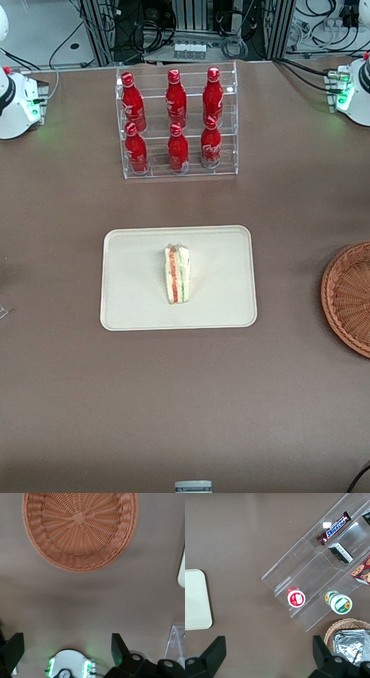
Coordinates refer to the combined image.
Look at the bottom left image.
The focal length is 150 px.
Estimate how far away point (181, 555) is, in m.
0.437
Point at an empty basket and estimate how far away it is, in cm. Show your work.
Pixel: (79, 527)
Edges: (27, 532), (133, 532)
Size in pixels = 133 - 27 = 106 px
Real size: about 28.2 cm
Depth = focal length * real size / size in pixels = 150 * 28.2 / 106 = 39.9 cm
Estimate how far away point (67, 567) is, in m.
0.437
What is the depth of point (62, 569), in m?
0.443
